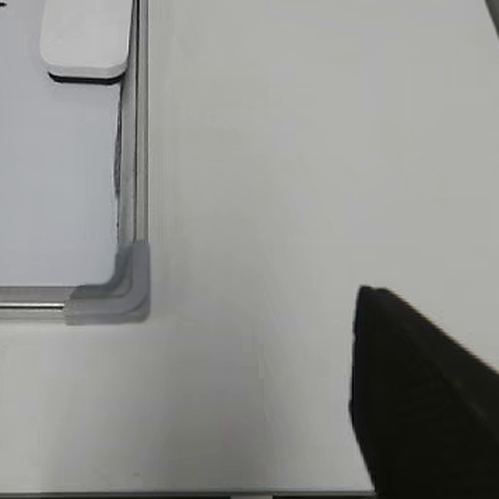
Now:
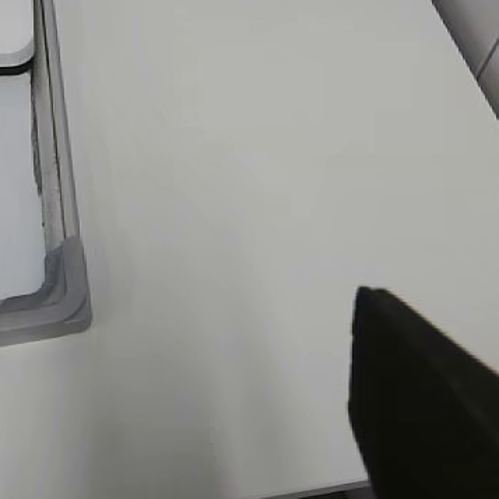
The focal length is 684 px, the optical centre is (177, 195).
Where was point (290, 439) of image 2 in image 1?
[309, 444]
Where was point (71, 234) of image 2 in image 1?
[141, 237]
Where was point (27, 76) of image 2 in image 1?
[117, 87]
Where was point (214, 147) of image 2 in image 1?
[276, 172]
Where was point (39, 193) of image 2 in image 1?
[116, 196]
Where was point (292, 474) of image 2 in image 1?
[307, 475]
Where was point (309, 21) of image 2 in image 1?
[380, 62]
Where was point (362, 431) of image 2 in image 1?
on the gripper
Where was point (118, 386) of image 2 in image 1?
[165, 375]
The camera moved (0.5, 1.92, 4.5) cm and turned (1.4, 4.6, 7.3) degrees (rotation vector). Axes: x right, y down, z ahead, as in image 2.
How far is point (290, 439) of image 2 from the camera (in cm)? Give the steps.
Same point in image 1: (309, 444)
Lens distortion: small
With the camera's turn undone = (309, 444) rotated by (-1.4, -4.6, -7.3) degrees = (285, 444)
Parallax in x = 285 - 290 = -5 px, too small to triangulate
Estimated depth: about 30.8 cm
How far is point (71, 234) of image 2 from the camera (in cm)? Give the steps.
Same point in image 1: (141, 237)
Lens distortion: small
With the camera's turn undone = (141, 237) rotated by (-1.4, -4.6, -7.3) degrees = (92, 262)
Parallax in y = 262 - 234 = 28 px
Pixels from centre = 262 - 195 = 67 px
Depth = (focal length * move down - pixels from centre * move ahead) / parallax = (684 * 1.92 - 67 * 4.5) / 28 = (1313.28 - 301.5) / 28 = 1011.78 / 28 = 36.1 cm
